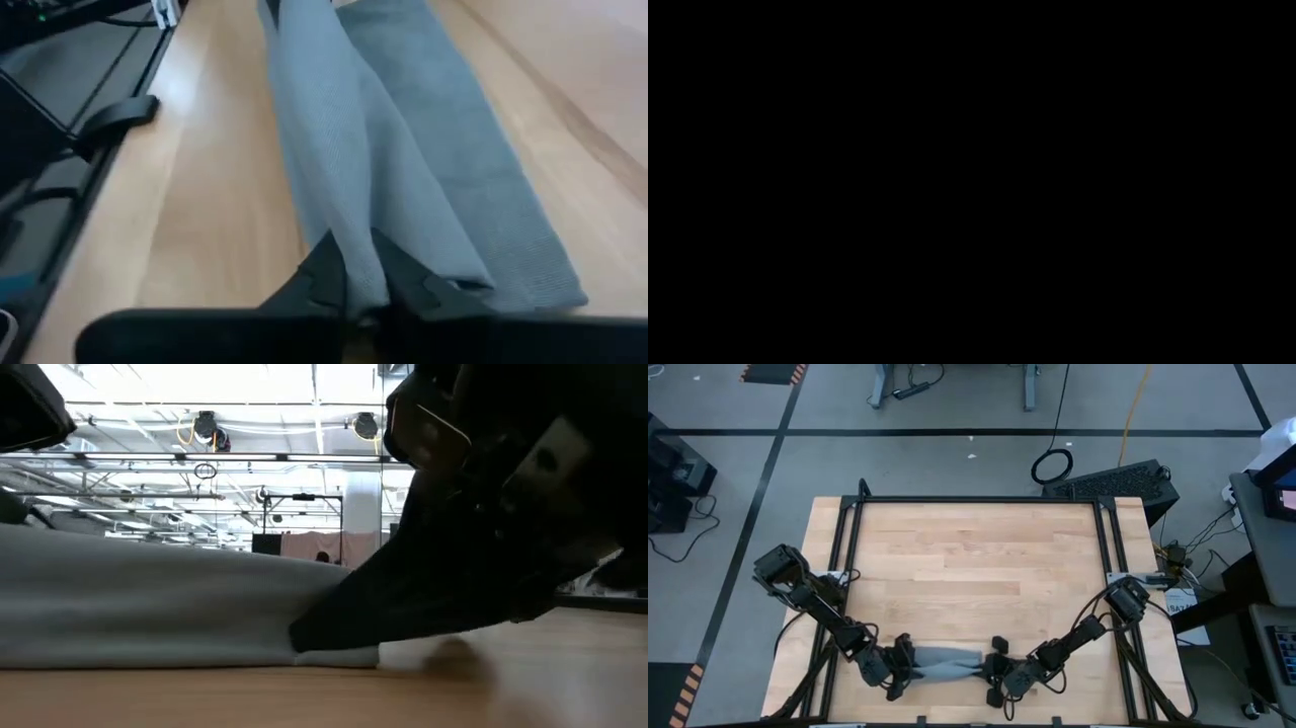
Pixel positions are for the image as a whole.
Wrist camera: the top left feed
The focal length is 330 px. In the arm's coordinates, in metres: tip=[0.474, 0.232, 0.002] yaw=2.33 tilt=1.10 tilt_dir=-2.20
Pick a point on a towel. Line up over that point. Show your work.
Towel: at (354, 172)
Spot straight below the gripper: (356, 239)
Gap right in the picture ≈ 0.005 m
Gap up in the picture ≈ 0.014 m
Picture right, in the arm's axes = (cos(yaw), sin(yaw)) = (cos(2.33), sin(2.33)) = (-0.688, 0.725)
Picture up, in the arm's axes = (-sin(yaw), cos(yaw)) = (-0.725, -0.688)
Move = gap right * picture right + gap up * picture up = 0.005 * (-0.688, 0.725) + 0.014 * (-0.725, -0.688) = (-0.014, -0.006) m
New position = tip + move = (0.474, 0.232) + (-0.014, -0.006) = (0.460, 0.226) m
Length of the move = sqrt((-0.014)^2 + (-0.006)^2) = 0.015 m
Lined up to begin with (within 0.02 m)? 0.015 < 0.02, so yes
